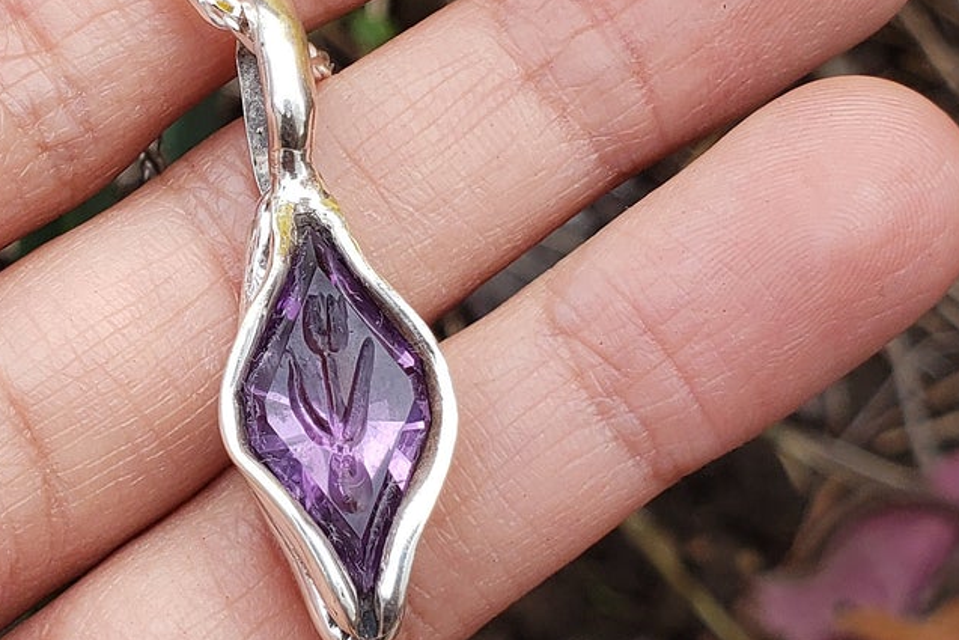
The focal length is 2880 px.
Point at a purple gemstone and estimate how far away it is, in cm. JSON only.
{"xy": [334, 401], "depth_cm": 18.5}
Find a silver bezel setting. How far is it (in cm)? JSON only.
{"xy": [261, 291], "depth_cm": 18.7}
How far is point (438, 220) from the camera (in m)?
0.195
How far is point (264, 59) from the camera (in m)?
0.187
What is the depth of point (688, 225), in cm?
19.0
